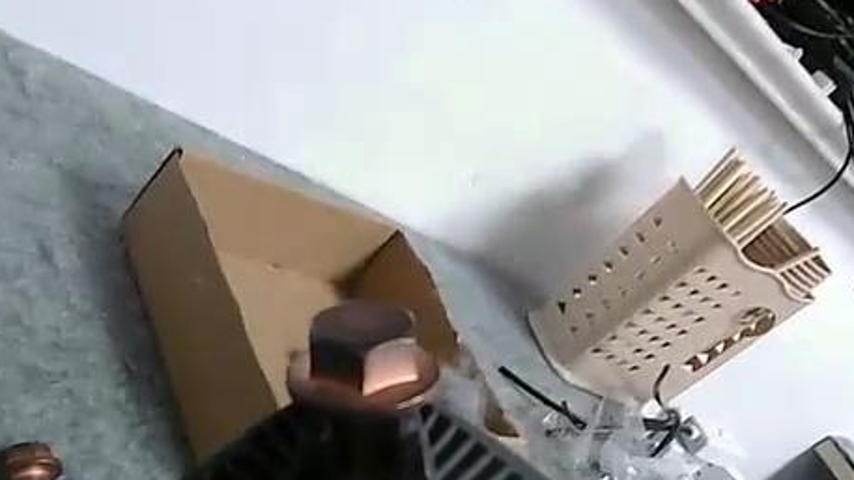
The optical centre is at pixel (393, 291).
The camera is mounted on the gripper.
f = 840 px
Locate the copper hex-head bolt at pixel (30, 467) in 3D relative to the camera. Output x, y, z in millimeters, where the axes are x right, y up, z backward. -107, -52, -250
